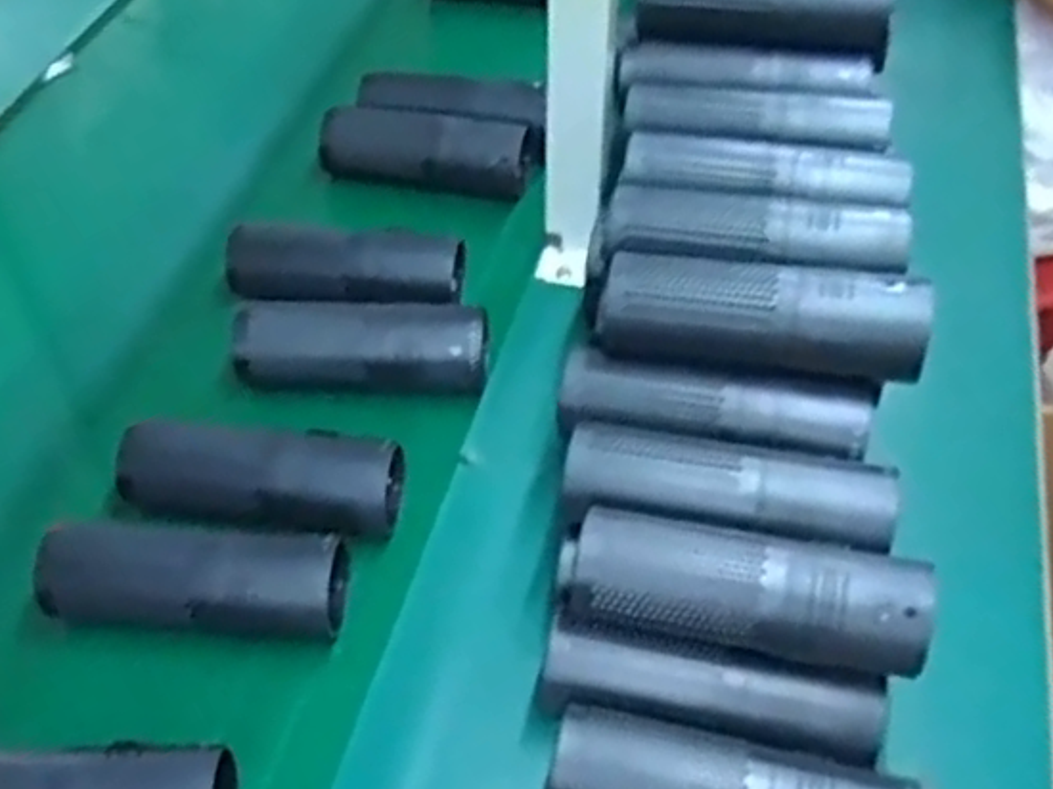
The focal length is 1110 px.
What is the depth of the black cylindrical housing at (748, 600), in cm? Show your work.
Edge pixels: (562, 560), (934, 626)
True size ≈ 17.7 cm
Size in pixels = √((934 − 562)² + (626 − 560)²) = 378 px
Distance = focal length × true size / size in pixels = 1110 × 17.7 / 378 = 52.0 cm
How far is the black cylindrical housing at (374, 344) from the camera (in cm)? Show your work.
Edge pixels: (231, 345), (486, 352)
True size ≈ 16.7 cm
Size in pixels = √((486 − 231)² + (352 − 345)²) = 255 px
Distance = focal length × true size / size in pixels = 1110 × 16.7 / 255 = 72.7 cm
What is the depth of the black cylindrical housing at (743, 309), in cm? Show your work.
Edge pixels: (597, 302), (932, 332)
True size ≈ 17.3 cm
Size in pixels = √((932 − 597)² + (332 − 302)²) = 336 px
Distance = focal length × true size / size in pixels = 1110 × 17.3 / 336 = 57.2 cm
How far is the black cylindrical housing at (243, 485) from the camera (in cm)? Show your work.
Edge pixels: (115, 463), (402, 493)
True size ≈ 16.8 cm
Size in pixels = √((402 − 115)² + (493 − 463)²) = 289 px
Distance = focal length × true size / size in pixels = 1110 × 16.8 / 289 = 64.5 cm
